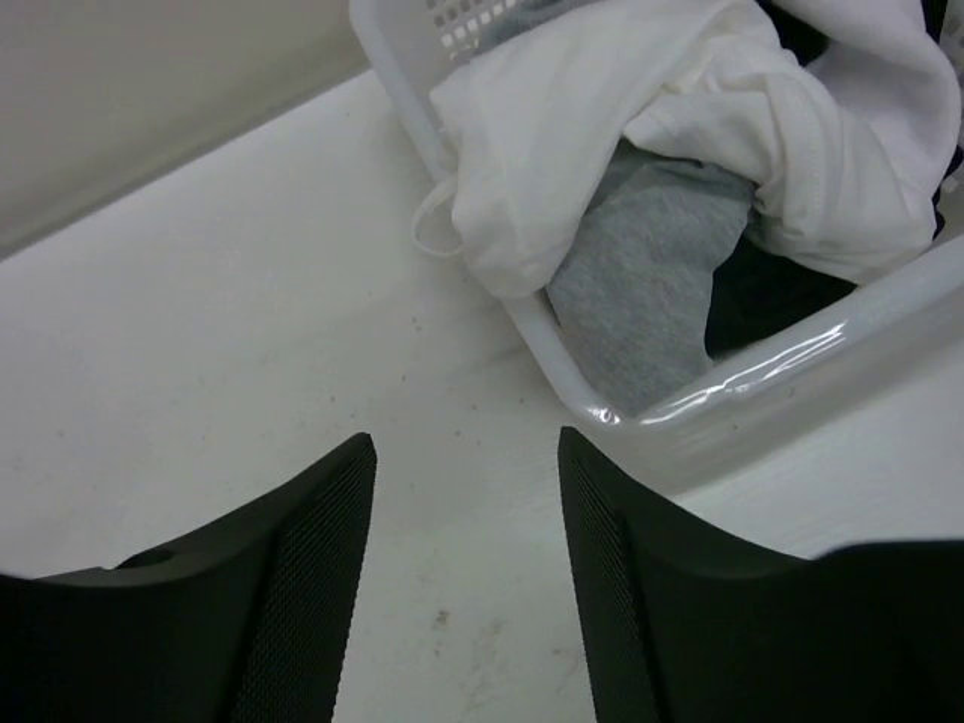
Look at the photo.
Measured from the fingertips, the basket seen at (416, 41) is 13.4 inches away.
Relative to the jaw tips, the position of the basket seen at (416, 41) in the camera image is higher.
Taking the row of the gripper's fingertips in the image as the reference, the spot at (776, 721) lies below it.
